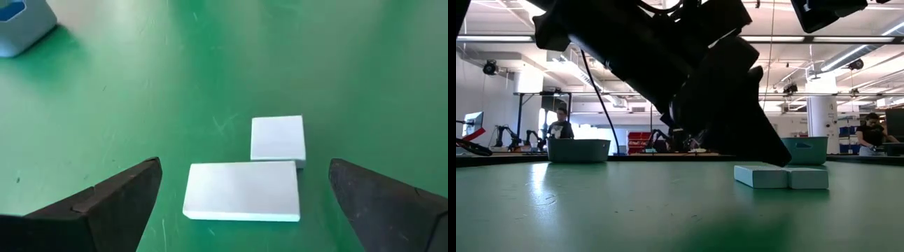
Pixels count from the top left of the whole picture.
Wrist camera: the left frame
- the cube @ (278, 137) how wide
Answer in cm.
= 2.9
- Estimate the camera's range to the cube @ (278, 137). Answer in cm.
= 12.6
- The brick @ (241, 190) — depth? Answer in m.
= 0.113
